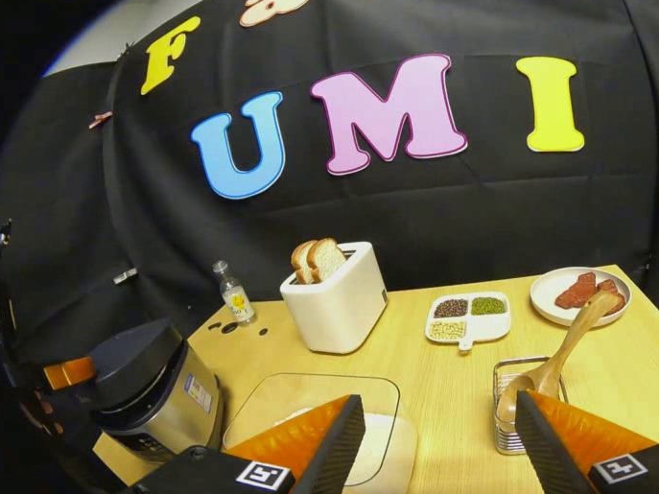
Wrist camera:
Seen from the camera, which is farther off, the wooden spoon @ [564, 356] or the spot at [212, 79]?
Between the wooden spoon @ [564, 356] and the spot at [212, 79], the more distant from the lens is the spot at [212, 79].
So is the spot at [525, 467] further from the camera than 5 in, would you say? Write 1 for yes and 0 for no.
1
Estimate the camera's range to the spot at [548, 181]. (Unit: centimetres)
The spot at [548, 181] sits 62.8 cm from the camera.
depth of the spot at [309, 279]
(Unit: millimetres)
The spot at [309, 279] has a depth from the camera of 574 mm.
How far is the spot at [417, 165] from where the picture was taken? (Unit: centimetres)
The depth of the spot at [417, 165] is 73.5 cm.
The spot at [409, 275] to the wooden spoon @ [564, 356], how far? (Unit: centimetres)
The real-world distance between the spot at [409, 275] and the wooden spoon @ [564, 356] is approximately 61.5 cm.
